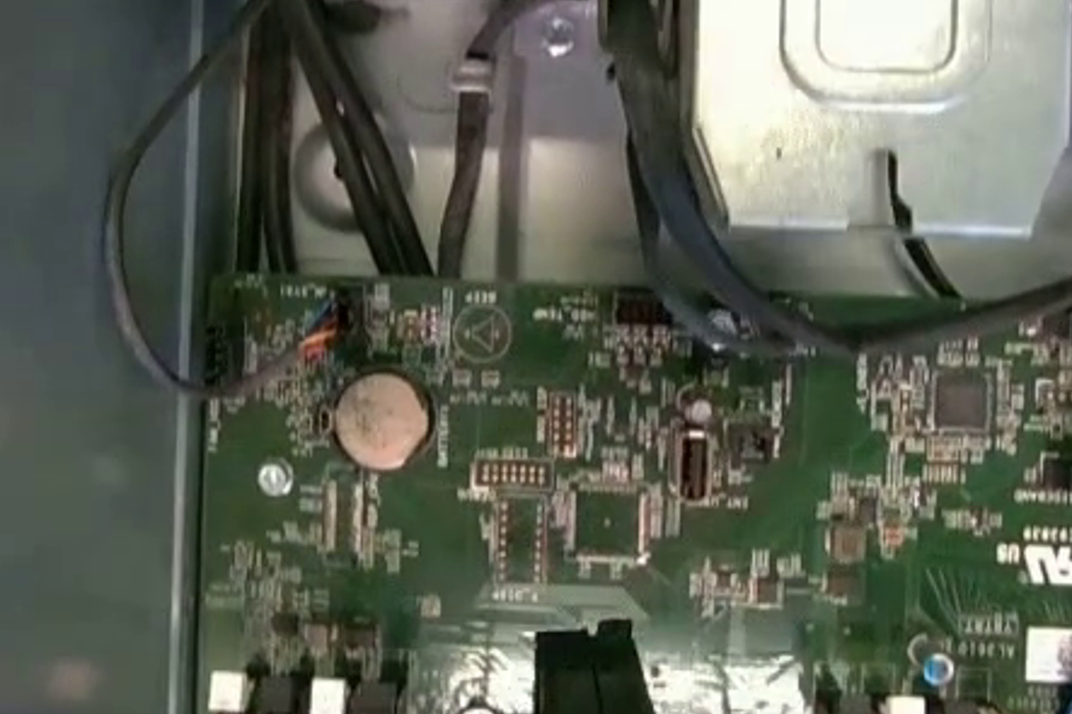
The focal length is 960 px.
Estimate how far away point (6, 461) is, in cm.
13.9
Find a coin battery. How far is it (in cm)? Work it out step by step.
Pixel: (383, 415)
Edges: (346, 455), (417, 383)
Apparent size = √((417 − 346)² + (455 − 383)²) = 101 px
True size ≈ 2.2 cm
Depth = focal length × true size ÷ apparent size = 960 × 2.2 ÷ 101 = 20.9 cm
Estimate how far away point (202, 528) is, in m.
0.210
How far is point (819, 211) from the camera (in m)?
0.123
